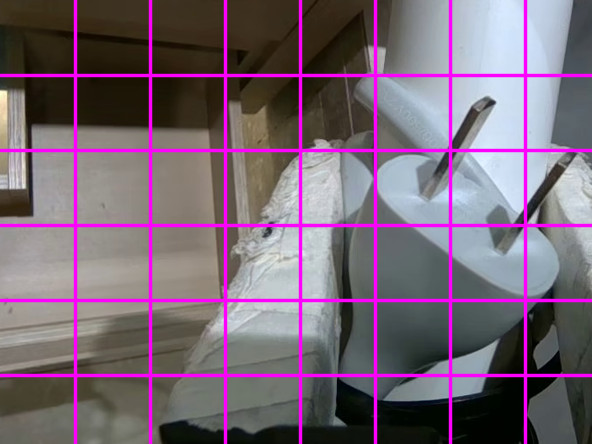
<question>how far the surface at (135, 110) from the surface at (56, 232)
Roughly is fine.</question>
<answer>21 centimeters</answer>
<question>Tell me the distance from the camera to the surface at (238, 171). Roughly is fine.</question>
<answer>81 centimeters</answer>
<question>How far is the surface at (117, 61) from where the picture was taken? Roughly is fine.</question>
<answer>83 centimeters</answer>
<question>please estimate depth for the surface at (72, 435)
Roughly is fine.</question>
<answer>101 centimeters</answer>
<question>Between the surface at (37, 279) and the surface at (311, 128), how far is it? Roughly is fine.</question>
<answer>41 centimeters</answer>
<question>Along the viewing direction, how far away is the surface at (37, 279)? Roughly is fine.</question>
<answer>80 centimeters</answer>
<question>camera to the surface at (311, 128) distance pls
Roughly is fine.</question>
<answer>84 centimeters</answer>
